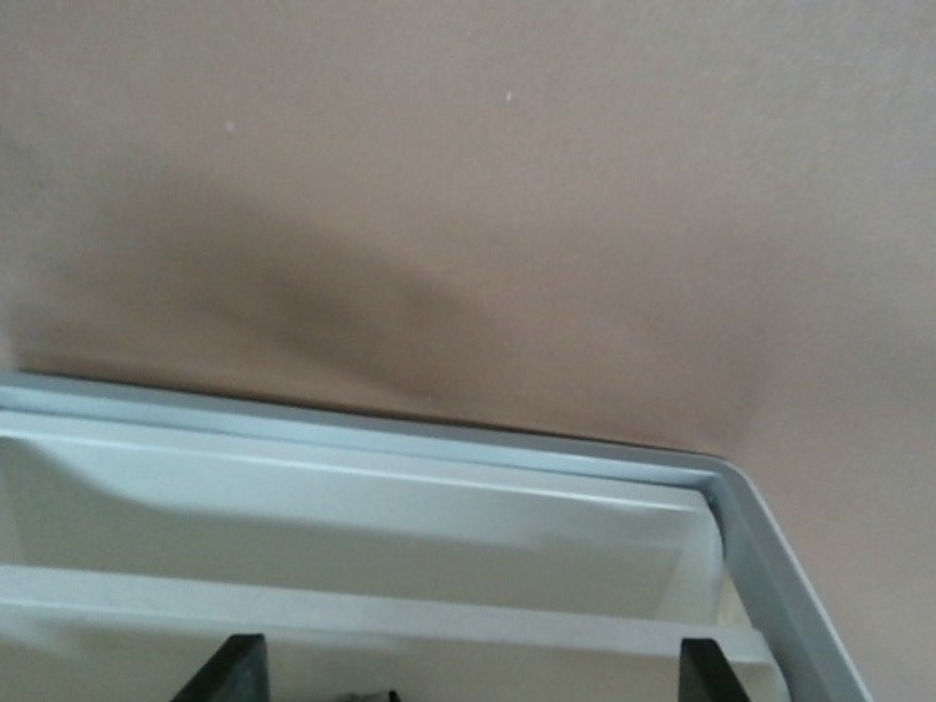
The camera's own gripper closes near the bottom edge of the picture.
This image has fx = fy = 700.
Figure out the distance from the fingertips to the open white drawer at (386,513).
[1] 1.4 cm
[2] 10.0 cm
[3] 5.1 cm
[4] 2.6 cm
[2] 10.0 cm

